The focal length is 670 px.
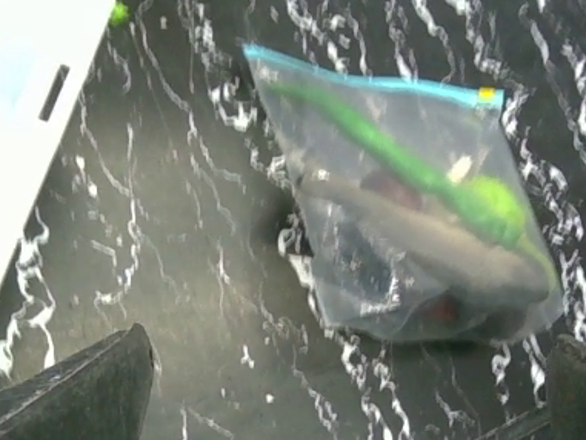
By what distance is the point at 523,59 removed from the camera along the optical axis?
706 millimetres

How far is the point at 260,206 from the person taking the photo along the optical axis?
532 mm

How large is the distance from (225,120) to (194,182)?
6.2cm

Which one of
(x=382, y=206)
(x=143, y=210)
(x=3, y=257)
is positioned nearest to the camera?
(x=3, y=257)

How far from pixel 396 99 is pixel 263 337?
258mm

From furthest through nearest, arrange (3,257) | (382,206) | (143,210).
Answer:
(382,206), (143,210), (3,257)

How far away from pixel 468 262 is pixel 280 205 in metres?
0.157

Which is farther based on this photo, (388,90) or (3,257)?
(388,90)

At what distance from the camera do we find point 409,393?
1.701 feet

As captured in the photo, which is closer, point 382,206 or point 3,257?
point 3,257

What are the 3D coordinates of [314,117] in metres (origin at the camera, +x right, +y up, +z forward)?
(0.020, 0.087, 0.577)

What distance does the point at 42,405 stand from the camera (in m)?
0.102

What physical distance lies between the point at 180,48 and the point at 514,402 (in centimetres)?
40.7

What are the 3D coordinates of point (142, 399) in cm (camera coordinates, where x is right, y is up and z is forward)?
(-3.3, -3.9, 14.7)

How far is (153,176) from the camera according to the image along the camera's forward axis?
510 millimetres

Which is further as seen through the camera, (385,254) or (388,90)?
(388,90)

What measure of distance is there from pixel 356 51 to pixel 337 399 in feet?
1.048

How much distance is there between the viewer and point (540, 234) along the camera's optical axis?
581 mm

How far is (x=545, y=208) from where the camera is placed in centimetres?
64.1

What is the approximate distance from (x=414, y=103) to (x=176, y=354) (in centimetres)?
31.9

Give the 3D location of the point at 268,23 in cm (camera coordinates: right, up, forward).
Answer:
(-2.0, 17.2, 60.1)

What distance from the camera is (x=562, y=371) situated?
0.429ft

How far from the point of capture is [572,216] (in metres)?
0.652
